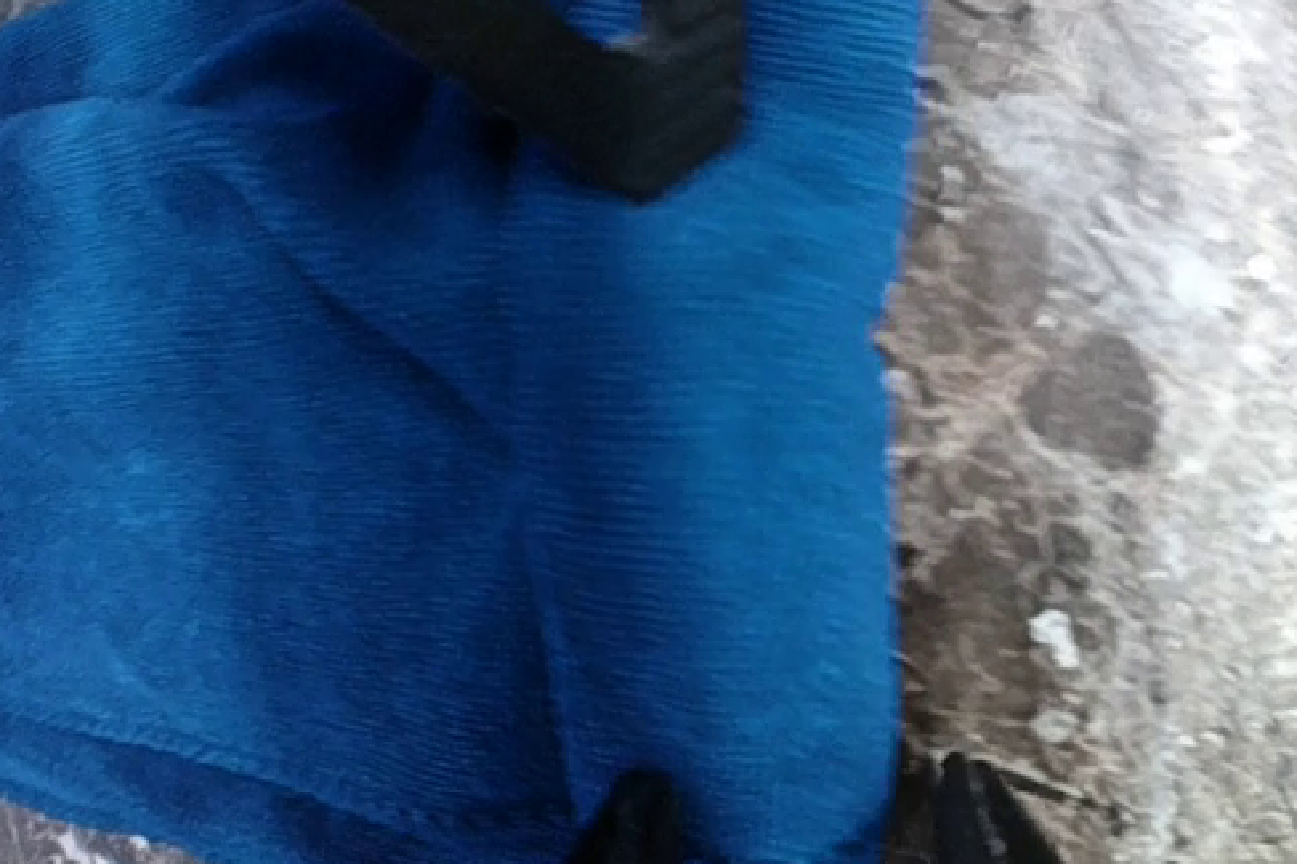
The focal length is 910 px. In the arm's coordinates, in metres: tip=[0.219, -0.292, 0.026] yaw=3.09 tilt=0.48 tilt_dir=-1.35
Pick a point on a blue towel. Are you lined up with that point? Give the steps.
Blue towel: pixel (423, 485)
Spot straight below the gripper: (810, 805)
Offset right in the picture ≈ -0.051 m
Offset up in the picture ≈ 0.034 m
Picture right, in the arm's axes = (cos(yaw), sin(yaw)) = (cos(3.09), sin(3.09)) = (-0.999, 0.052)
Picture up, in the arm's axes = (-sin(yaw), cos(yaw)) = (-0.052, -0.999)
Move = offset right × picture right + offset up × picture up = -0.051 × (-0.999, 0.052) + 0.034 × (-0.052, -0.999) = (0.049, -0.037) m
New position = tip + move = (0.219, -0.292) + (0.049, -0.037) = (0.268, -0.329) m
Length of the move = √(0.049² + (-0.037)²) = 0.061 m
Lined up (within 0.02 m)? 0.061 ≥ 0.02, so no
